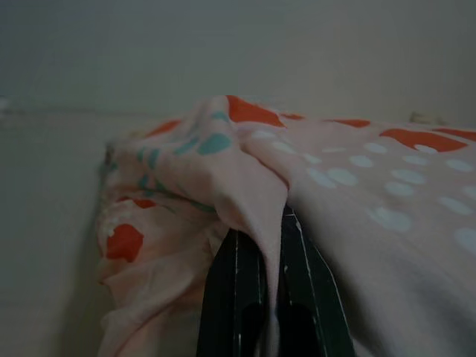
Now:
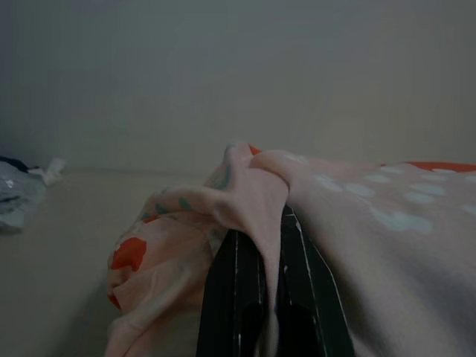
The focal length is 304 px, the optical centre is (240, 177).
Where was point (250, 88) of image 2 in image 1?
[195, 19]
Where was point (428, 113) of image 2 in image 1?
[382, 48]
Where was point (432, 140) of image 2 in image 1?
[388, 80]
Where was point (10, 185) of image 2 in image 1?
out of view
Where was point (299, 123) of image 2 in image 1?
[251, 59]
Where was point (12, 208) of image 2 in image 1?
out of view
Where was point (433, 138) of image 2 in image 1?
[390, 77]
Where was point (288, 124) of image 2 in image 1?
[239, 61]
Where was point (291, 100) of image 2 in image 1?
[241, 32]
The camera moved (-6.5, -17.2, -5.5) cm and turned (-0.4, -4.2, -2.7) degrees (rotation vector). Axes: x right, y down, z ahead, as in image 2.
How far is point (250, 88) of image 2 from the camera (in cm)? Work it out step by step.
Same point in image 1: (195, 19)
Lens distortion: small
With the camera's turn undone = (195, 19) rotated by (0.4, 4.2, 2.7) degrees = (225, 16)
Disparity in y = 16 - 88 = -72 px
Pixels from centre = 16 - 177 = -161 px
Depth = (focal length * move down - pixels from centre * move ahead) / disparity = (304 * (-17.2) - (-161) * (-5.5)) / (-72) = (-5228.8 - 885.5) / (-72) = -6114.3 / (-72) = 84.9 cm
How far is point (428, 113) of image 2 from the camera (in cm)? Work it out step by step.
Same point in image 1: (382, 48)
Lens distortion: small
With the camera's turn undone = (382, 48) rotated by (0.4, 4.2, 2.7) degrees = (417, 48)
Disparity in y = 48 - 113 = -65 px
Pixels from centre = 48 - 177 = -129 px
Depth = (focal length * move down - pixels from centre * move ahead) / disparity = (304 * (-17.2) - (-129) * (-5.5)) / (-65) = (-5228.8 - 709.5) / (-65) = -5938.3 / (-65) = 91.4 cm
